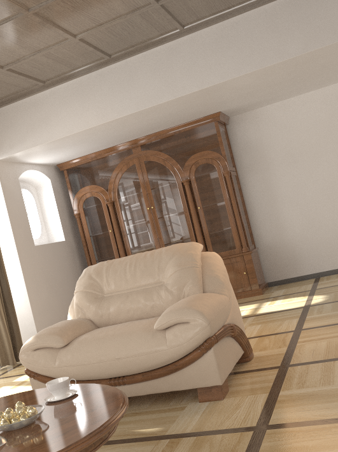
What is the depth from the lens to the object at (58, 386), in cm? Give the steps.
Edge pixels: (45, 383), (75, 383)
True size parallel to the image plane ≈ 13.2 cm
Size in the image = 75 − 45 = 30 px
Focal length ≈ 560 px
Distance from the camera = focal length × true size ÷ size in the image = 560 × 13.2 ÷ 30 = 246.4 cm
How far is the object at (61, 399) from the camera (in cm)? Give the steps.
Edge pixels: (45, 402), (77, 391)
True size parallel to the image plane ≈ 15.1 cm
Size in the image = √((77 − 45)² + (402 − 391)²) = 34 px
Distance from the camera = focal length × true size ÷ size in the image = 560 × 15.1 ÷ 34 = 248.7 cm
